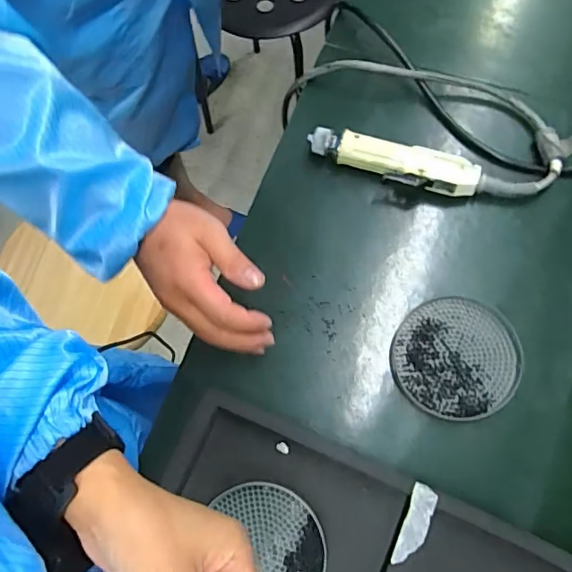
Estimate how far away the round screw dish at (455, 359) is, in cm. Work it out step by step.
Edge pixels: (389, 358), (522, 358)
Real span parallel to the image plane ≈ 12.5 cm
Apparent span = 522 − 389 = 133 px
Focal length ≈ 510 px
Depth = focal length × real span ÷ apparent span = 510 × 12.5 ÷ 133 = 47.9 cm
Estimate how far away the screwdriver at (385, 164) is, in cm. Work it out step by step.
Edge pixels: (307, 137), (480, 183)
Real span parallel to the image plane ≈ 18.3 cm
Apparent span = √((480 − 307)² + (183 − 137)²) = 179 px
Depth = focal length × real span ÷ apparent span = 510 × 18.3 ÷ 179 = 52.1 cm
